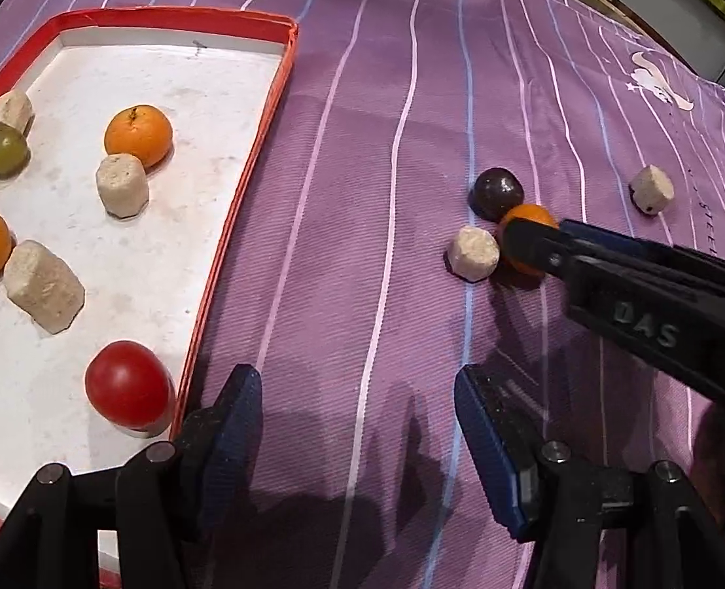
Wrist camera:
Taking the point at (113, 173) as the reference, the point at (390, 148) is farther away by 6.3 cm.
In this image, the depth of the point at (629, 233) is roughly 22.6 cm.
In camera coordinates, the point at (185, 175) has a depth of 18.0 cm.
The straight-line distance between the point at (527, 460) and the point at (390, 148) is 17.6 cm.
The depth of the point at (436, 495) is 14.9 cm.
